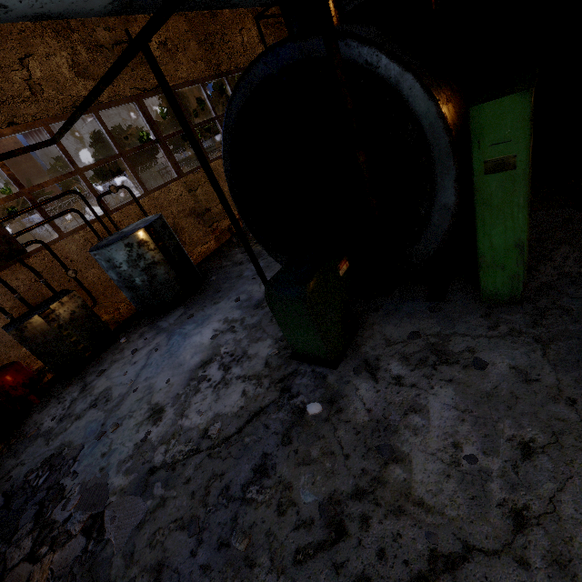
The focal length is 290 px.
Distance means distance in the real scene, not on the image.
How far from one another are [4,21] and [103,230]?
184 inches

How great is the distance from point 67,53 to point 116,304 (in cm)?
645

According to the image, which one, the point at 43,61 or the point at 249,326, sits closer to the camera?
the point at 249,326

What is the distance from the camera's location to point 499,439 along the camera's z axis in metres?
2.64

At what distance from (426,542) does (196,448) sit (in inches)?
110

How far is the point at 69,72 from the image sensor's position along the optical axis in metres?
7.34

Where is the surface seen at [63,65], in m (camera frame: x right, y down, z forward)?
(-5.66, -5.62, 7.23)

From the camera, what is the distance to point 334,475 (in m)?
2.93

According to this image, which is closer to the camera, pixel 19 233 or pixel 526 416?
pixel 526 416

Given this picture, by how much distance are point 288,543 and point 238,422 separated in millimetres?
1559

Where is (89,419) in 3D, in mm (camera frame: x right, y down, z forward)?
(-3631, 2320, 5246)

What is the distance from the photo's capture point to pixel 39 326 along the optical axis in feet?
20.6

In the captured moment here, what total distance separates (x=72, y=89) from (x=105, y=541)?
9.59 m

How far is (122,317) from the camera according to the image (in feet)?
27.8

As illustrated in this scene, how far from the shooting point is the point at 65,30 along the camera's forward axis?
7.25 meters

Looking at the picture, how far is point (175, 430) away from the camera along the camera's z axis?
4.24 metres

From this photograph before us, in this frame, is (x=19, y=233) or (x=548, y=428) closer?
(x=548, y=428)

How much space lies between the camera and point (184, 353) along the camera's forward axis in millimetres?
5844

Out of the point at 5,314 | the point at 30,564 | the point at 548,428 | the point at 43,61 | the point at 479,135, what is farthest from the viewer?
the point at 43,61

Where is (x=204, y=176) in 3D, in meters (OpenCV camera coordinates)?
(-3.10, -4.08, 10.40)

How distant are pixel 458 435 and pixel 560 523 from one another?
83cm

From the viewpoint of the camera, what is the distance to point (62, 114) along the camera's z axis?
729cm

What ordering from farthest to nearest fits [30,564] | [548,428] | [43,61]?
[43,61], [30,564], [548,428]
